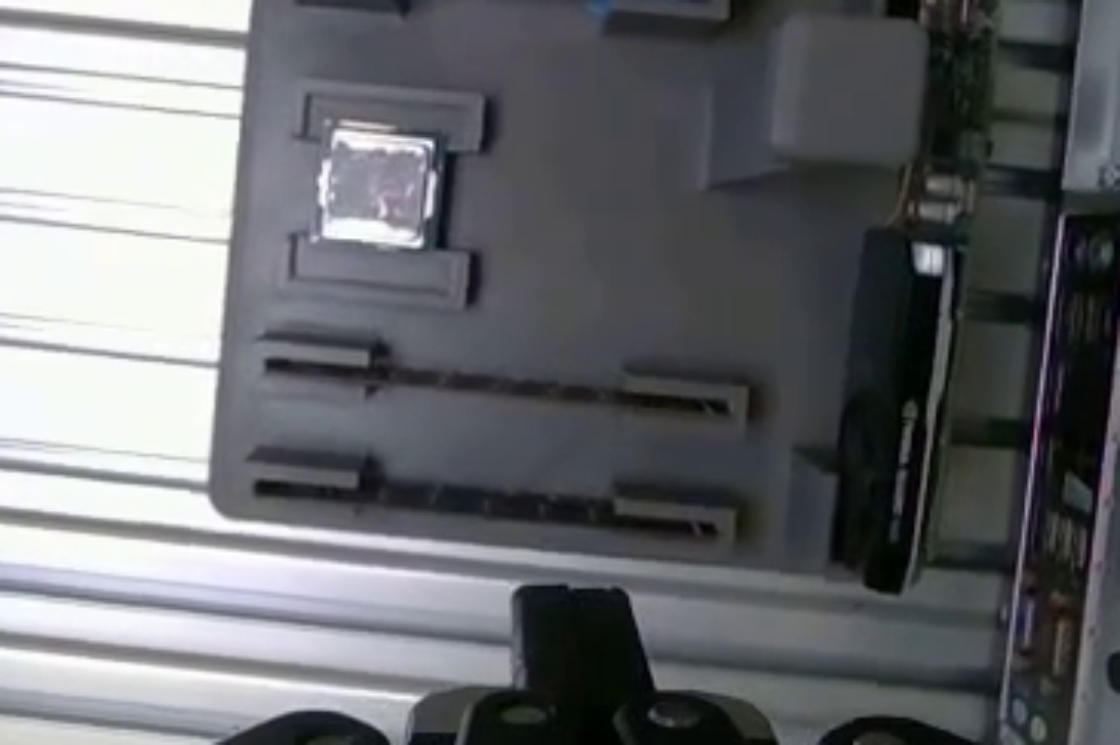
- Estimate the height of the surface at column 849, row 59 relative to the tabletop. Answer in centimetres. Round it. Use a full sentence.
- Relative to the tabletop, the height of the surface at column 849, row 59 is 14 centimeters.
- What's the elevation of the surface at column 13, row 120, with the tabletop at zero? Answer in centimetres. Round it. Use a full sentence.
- Measured up from the tabletop, the surface at column 13, row 120 is at 0 centimeters.
